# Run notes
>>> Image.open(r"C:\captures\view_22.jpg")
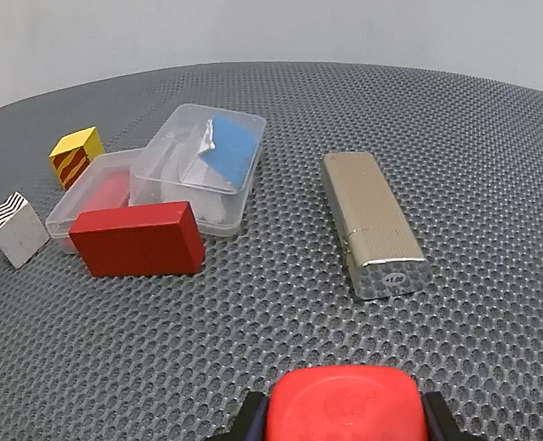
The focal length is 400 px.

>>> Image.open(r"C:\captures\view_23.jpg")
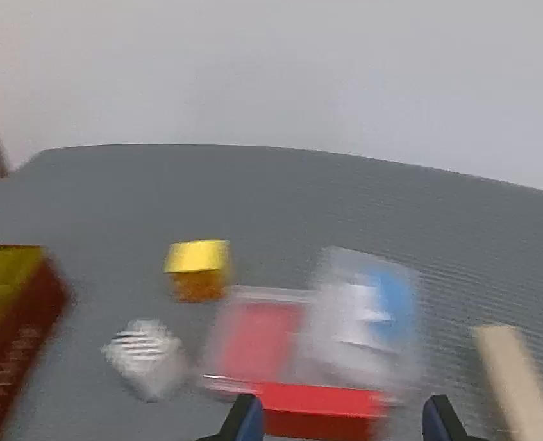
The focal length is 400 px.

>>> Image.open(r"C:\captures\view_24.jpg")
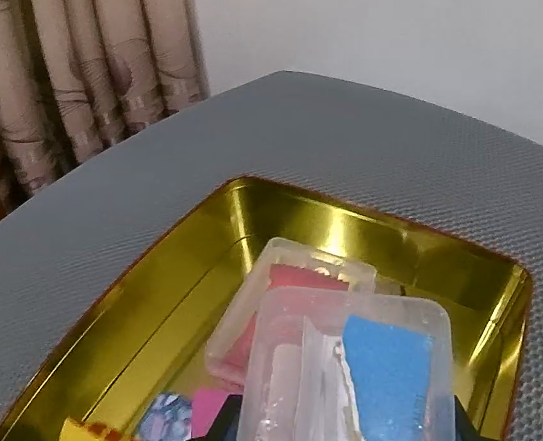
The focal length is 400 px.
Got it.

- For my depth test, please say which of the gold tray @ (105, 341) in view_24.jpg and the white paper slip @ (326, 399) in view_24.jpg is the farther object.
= gold tray
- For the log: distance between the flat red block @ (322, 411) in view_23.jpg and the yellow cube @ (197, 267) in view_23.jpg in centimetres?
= 13.6
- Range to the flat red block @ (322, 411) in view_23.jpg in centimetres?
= 16.6
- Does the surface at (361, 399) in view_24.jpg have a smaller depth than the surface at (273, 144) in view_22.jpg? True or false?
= True
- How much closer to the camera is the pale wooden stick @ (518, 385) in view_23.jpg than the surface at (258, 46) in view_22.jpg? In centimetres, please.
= 25.2
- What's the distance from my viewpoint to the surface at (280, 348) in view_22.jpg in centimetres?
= 14.3
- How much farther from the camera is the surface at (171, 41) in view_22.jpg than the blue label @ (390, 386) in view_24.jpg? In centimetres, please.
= 35.1
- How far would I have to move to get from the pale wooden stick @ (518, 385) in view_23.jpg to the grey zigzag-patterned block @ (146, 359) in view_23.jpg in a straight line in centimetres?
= 20.8
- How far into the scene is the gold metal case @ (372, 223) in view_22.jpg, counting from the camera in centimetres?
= 16.2
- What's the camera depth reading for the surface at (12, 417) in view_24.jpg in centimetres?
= 14.5
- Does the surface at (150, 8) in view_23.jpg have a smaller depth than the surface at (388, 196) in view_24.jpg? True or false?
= False
